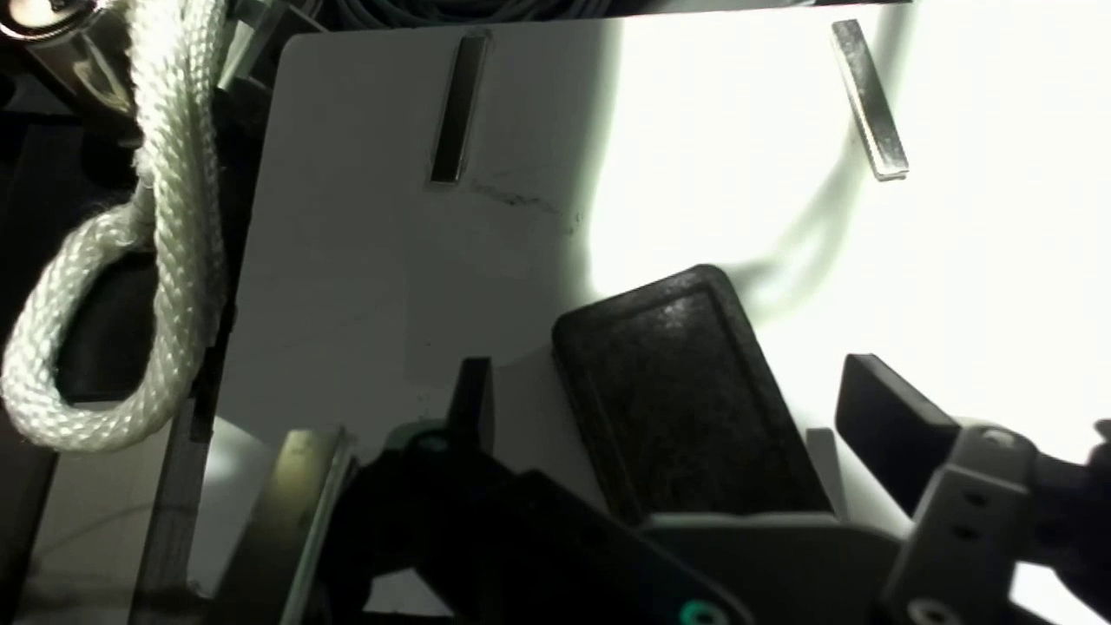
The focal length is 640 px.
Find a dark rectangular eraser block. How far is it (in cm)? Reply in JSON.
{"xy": [696, 450], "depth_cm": 17.3}
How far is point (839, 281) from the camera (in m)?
0.193
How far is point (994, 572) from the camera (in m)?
0.077
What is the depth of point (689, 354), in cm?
18.3
